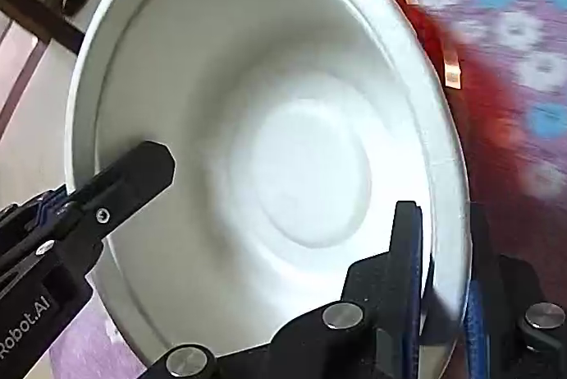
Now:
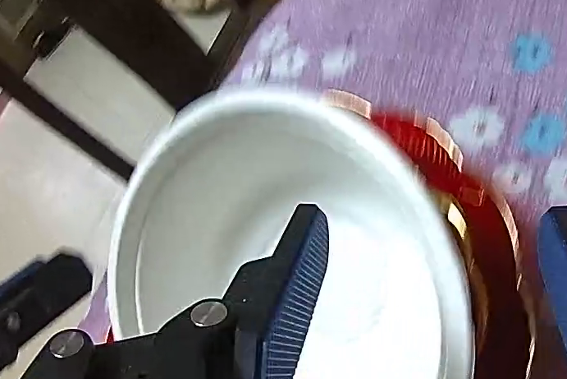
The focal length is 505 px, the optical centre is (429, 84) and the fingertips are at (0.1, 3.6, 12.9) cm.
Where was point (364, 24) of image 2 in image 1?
out of view
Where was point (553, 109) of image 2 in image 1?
out of view
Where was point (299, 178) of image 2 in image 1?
[283, 36]
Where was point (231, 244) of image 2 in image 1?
[217, 105]
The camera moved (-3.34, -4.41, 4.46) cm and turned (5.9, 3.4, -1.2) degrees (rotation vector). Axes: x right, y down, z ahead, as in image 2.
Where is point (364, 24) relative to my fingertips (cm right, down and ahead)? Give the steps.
Match in image 1: out of view, so can't triangulate
Depth by eye ≈ 30.6 cm
Right of the camera = (x − centre x) × depth ÷ focal length = (364 − 429) × 30.6 ÷ 505 = -3.9 cm
Down from the camera = (y − centre y) × depth ÷ focal length = (24 − 84) × 30.6 ÷ 505 = -3.6 cm
From the fingertips = (right, down, depth) − fingertips = (-3.9, -3.6, 30.6) − (0.1, 3.6, 12.9) = (-4.0, -7.2, 17.7) cm
Would closing now pinch that exact spot? no
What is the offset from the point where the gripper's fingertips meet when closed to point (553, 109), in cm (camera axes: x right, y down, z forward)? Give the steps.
Match in image 1: out of view, so can't triangulate
Depth by eye ≈ 24.3 cm
Right of the camera = (x − centre x) × depth ÷ focal length = (553 − 429) × 24.3 ÷ 505 = 6.0 cm
Down from the camera = (y − centre y) × depth ÷ focal length = (109 − 84) × 24.3 ÷ 505 = 1.2 cm
From the fingertips = (right, down, depth) − fingertips = (6.0, 1.2, 24.3) − (0.1, 3.6, 12.9) = (5.9, -2.4, 11.4) cm
Would closing now pinch that exact spot? no
